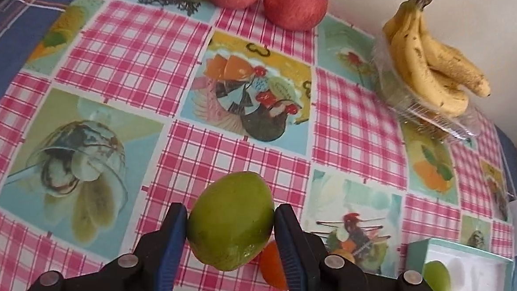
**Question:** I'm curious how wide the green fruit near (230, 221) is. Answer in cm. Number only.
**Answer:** 4.2

